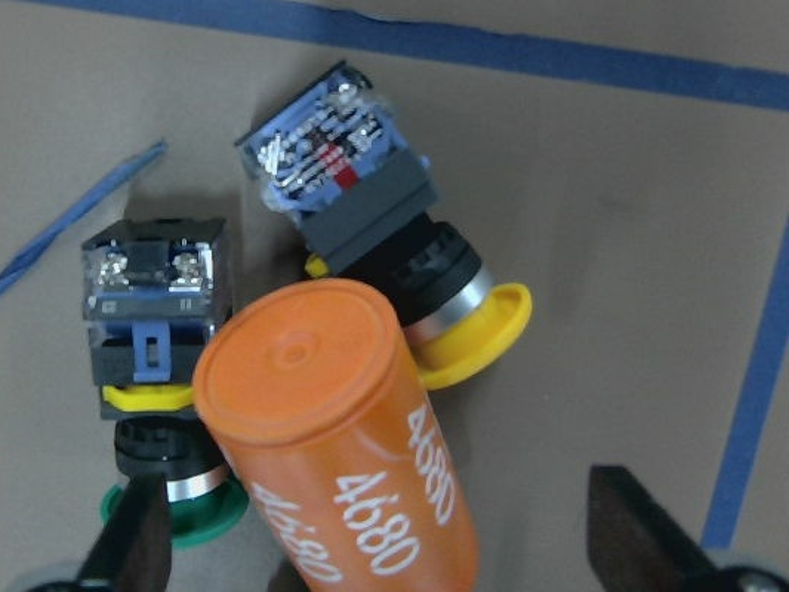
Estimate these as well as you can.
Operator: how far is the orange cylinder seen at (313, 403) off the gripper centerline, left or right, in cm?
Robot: left: 1.3 centimeters
